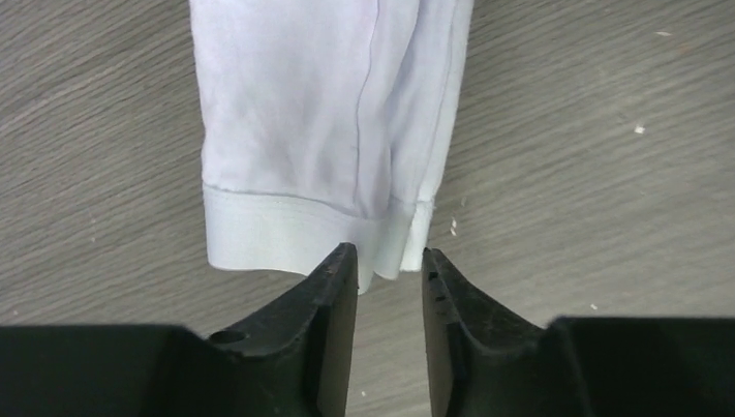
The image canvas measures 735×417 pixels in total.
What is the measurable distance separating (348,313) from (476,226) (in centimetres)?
7.3

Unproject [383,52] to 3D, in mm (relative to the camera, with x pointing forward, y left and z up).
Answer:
(138, -5, 49)

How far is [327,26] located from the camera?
14.0 centimetres

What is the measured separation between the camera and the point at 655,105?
6.05 inches

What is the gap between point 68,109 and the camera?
18.1cm

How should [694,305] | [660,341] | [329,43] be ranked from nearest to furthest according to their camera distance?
[660,341] < [329,43] < [694,305]

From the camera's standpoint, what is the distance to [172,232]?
7.79 inches

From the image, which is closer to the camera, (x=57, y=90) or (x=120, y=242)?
(x=57, y=90)

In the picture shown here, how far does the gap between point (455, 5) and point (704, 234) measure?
135 mm

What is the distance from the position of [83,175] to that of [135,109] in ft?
0.132

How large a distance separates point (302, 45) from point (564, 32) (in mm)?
89

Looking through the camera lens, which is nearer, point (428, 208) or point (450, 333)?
point (450, 333)

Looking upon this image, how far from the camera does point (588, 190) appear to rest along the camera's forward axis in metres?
0.168

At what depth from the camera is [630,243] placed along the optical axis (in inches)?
6.88

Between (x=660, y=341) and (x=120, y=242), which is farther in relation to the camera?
(x=120, y=242)

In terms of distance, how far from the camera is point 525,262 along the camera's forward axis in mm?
184

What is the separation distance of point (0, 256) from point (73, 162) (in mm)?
66

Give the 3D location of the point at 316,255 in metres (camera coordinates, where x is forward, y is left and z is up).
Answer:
(0.159, 0.017, -0.016)

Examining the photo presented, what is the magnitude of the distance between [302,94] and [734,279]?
0.617ft

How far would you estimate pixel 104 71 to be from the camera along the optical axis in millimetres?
174

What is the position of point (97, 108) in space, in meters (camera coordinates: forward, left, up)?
(0.180, 0.105, 0.039)

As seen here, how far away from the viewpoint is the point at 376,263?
16.0 centimetres

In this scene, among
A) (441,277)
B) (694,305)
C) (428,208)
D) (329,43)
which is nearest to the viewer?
(441,277)
